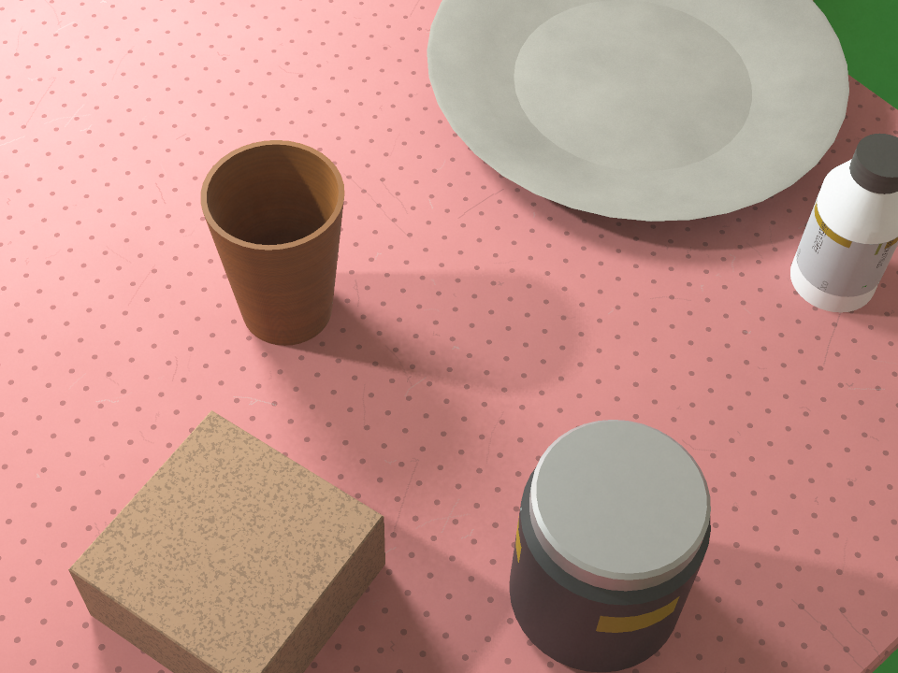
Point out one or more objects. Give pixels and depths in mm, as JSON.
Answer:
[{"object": "plate", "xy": [642, 98], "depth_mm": 847}, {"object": "box", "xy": [231, 558], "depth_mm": 610}]

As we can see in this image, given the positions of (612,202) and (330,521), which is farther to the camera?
(612,202)

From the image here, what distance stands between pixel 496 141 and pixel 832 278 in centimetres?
21.1

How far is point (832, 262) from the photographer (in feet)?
2.396

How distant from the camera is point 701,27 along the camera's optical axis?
885mm

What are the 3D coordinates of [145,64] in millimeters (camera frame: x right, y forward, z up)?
(-193, 859, 173)

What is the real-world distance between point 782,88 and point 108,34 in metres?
0.432

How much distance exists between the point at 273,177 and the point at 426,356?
5.00 inches

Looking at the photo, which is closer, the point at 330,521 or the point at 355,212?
the point at 330,521

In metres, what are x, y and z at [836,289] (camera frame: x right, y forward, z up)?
(0.214, 0.745, 0.026)

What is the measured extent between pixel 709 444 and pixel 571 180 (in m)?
0.182

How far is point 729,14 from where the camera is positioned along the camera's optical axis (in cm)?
88.6

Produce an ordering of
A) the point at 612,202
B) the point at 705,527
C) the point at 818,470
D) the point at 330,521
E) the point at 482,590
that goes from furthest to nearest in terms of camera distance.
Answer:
the point at 612,202
the point at 818,470
the point at 482,590
the point at 330,521
the point at 705,527

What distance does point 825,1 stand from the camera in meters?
2.274

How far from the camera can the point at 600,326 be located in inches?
29.62

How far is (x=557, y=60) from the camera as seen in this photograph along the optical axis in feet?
2.835

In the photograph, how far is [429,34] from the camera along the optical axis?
0.846 metres

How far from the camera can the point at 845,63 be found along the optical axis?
2.758ft
